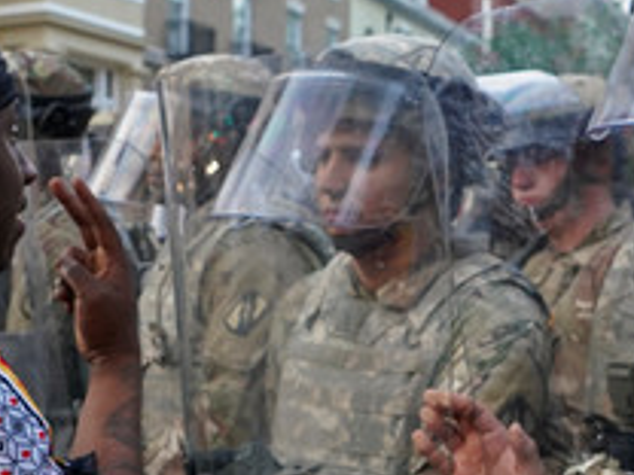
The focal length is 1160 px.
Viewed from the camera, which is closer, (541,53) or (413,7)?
(541,53)

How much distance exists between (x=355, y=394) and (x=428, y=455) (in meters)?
0.34

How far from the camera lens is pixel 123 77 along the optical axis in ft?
85.2

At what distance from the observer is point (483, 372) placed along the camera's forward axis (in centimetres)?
174

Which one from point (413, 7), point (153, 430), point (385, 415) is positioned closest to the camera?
point (385, 415)

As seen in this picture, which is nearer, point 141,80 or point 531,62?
point 531,62

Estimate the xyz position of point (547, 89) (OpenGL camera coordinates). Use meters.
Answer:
(0.42, 0.27, -2.12)

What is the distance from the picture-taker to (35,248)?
349 centimetres

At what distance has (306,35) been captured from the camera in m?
35.4

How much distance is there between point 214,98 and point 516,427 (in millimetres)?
1274

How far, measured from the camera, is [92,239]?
176cm

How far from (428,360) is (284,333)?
1.44 ft

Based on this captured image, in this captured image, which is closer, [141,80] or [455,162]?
[455,162]

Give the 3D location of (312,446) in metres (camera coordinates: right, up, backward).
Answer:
(-0.01, -0.35, -1.94)

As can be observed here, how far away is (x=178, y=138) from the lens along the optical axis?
7.95ft

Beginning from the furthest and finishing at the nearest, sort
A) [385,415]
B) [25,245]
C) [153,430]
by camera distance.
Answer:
[25,245] → [153,430] → [385,415]

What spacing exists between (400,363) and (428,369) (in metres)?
0.06

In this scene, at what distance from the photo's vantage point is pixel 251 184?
2300 millimetres

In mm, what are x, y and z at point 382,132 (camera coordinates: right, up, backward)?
(119, 186, -2091)

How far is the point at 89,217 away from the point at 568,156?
913 millimetres

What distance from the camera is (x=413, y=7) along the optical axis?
126ft

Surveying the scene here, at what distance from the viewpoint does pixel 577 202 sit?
221 cm

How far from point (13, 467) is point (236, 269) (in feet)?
3.71
